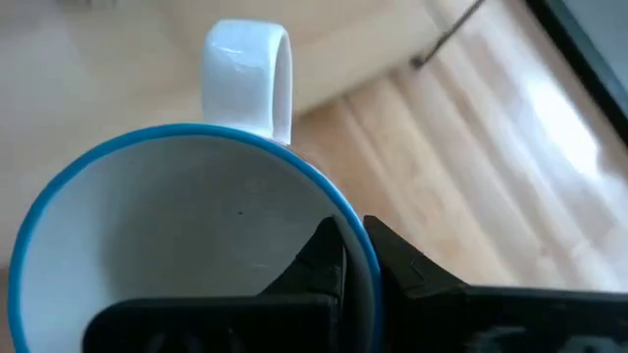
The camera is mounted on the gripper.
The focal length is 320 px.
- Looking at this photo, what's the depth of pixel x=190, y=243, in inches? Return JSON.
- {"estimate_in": 4.4}
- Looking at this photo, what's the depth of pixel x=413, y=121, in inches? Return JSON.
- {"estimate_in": 11.2}
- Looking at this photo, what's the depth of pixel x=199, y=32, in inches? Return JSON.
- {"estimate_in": 8.6}
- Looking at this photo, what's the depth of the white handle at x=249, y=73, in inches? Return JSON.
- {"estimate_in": 4.1}
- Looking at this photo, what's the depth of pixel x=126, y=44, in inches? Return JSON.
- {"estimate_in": 8.3}
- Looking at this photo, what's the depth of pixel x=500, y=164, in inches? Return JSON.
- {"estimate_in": 11.3}
